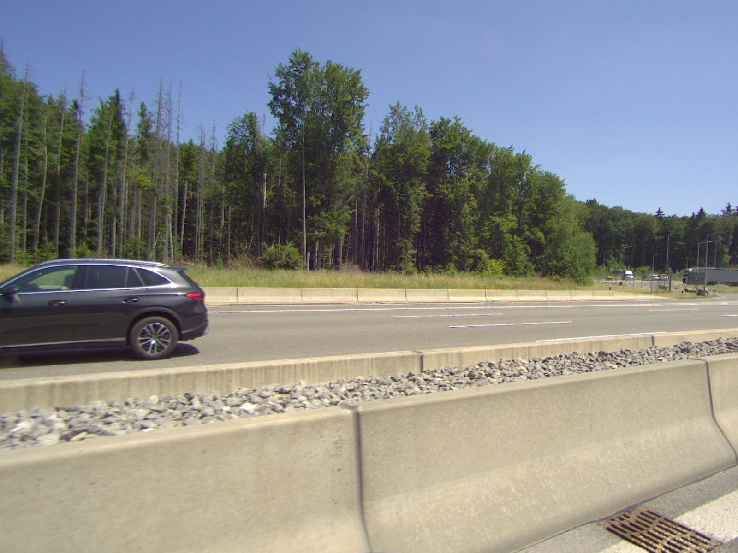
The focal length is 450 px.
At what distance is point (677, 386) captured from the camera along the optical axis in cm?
373

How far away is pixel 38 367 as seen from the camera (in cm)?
682

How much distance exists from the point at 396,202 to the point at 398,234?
4367mm

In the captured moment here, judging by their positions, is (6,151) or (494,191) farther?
(494,191)

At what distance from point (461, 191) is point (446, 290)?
42.7m

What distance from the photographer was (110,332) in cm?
747

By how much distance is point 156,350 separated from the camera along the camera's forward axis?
847 centimetres

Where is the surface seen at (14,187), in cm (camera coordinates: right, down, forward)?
(-3550, -854, 4635)

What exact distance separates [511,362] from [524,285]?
38.8 m

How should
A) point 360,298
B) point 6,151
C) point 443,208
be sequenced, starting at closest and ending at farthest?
point 360,298, point 6,151, point 443,208

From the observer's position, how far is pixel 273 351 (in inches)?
340

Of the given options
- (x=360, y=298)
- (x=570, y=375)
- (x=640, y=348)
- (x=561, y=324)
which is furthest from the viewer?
(x=360, y=298)

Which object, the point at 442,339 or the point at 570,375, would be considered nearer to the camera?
the point at 570,375

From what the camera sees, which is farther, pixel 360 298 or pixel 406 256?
pixel 406 256

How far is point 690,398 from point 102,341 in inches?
314

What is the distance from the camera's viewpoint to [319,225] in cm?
5642

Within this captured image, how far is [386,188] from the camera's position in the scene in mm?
69177

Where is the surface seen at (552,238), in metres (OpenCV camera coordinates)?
(30.13, -5.99, 73.68)

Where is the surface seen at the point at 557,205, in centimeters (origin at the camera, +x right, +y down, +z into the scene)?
(3151, -1142, 7533)

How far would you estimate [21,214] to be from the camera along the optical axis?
54.6 metres

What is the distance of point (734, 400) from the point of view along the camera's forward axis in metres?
4.18

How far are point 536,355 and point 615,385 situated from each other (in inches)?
46.7

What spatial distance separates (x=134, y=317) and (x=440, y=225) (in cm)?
6821
